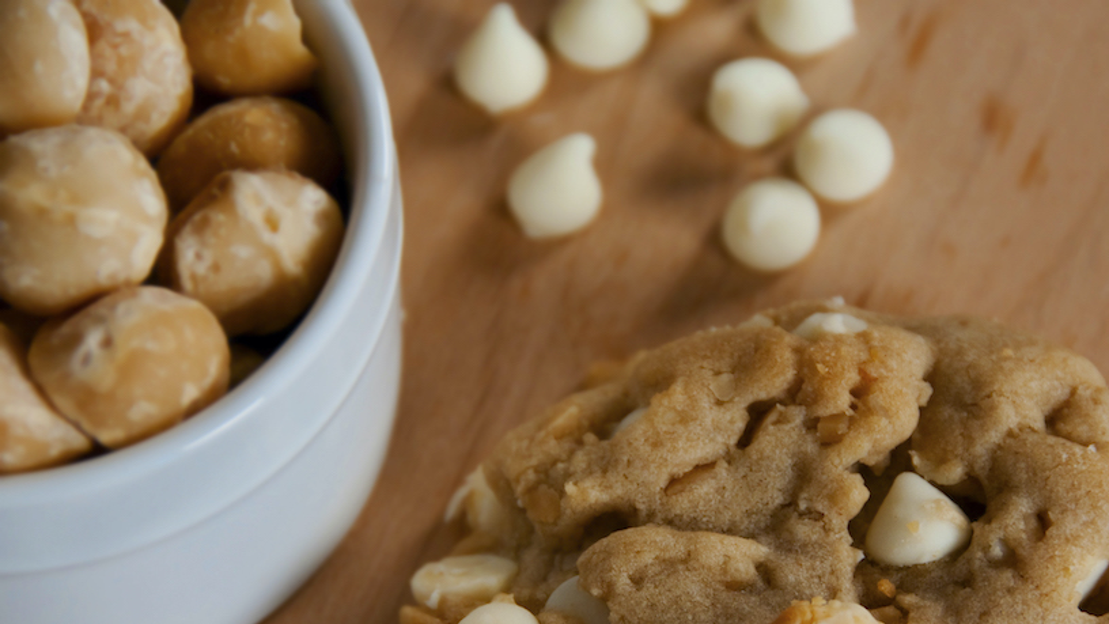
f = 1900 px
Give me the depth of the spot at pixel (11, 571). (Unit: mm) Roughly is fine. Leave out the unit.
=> 188
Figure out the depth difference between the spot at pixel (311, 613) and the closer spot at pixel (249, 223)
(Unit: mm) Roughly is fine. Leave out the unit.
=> 37
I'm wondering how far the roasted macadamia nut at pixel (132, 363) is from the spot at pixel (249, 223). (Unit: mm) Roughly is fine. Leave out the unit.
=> 20
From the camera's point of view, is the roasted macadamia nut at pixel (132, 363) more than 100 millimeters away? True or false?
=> true
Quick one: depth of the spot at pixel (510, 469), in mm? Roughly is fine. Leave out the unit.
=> 215
